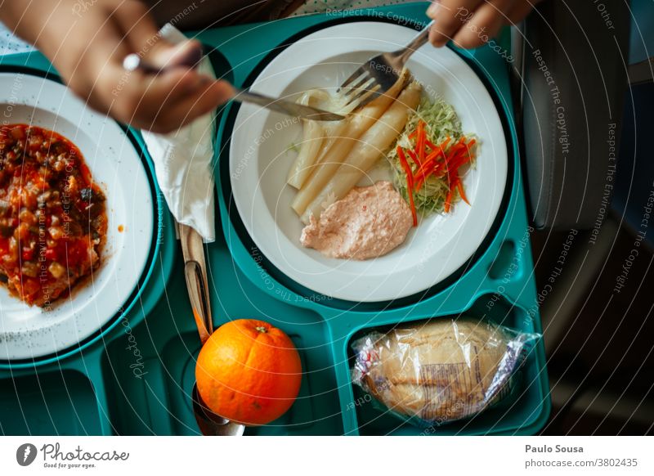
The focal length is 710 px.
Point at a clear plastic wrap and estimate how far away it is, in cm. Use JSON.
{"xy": [440, 367], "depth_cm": 55.4}
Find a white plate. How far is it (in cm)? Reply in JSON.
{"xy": [274, 167], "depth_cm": 58.7}
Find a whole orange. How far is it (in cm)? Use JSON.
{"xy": [248, 372], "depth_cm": 53.2}
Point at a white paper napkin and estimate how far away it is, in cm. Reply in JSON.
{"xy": [186, 163], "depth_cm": 56.7}
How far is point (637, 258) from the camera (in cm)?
60.3
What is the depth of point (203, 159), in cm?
57.4
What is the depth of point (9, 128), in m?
0.570
